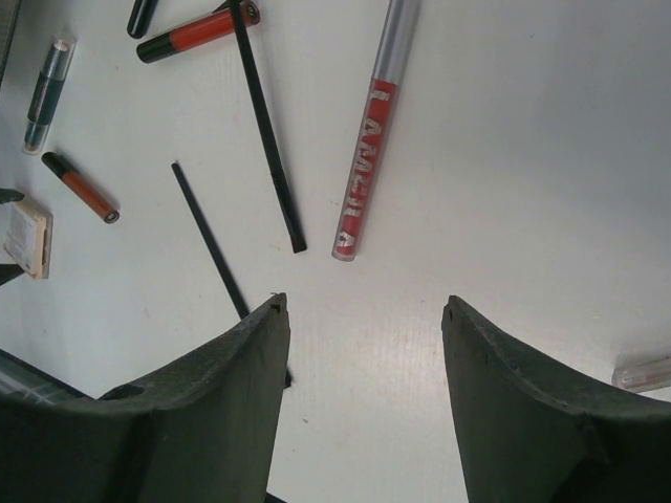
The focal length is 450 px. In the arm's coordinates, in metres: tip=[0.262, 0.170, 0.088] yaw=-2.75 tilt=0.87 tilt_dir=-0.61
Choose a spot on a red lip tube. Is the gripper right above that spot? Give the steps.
Red lip tube: pixel (208, 28)
Going straight down, the gripper lands at: (459, 258)
Error right in the image ≈ -0.160 m
Error up in the image ≈ 0.124 m
Image right, in the arm's axes = (cos(yaw), sin(yaw)) = (cos(-2.75), sin(-2.75)) = (-0.924, -0.382)
Image up, in the arm's axes = (-sin(yaw), cos(yaw)) = (0.382, -0.924)
Move = error right × image right + error up × image up = -0.160 × (-0.924, -0.382) + 0.124 × (0.382, -0.924) = (0.195, -0.053) m
Goal = tip + move = (0.262, 0.170) + (0.195, -0.053) = (0.457, 0.117) m
Distance to move = √(0.195² + (-0.053)²) = 0.202 m
Lined up (within 0.02 m)? 0.202 ≥ 0.02, so no
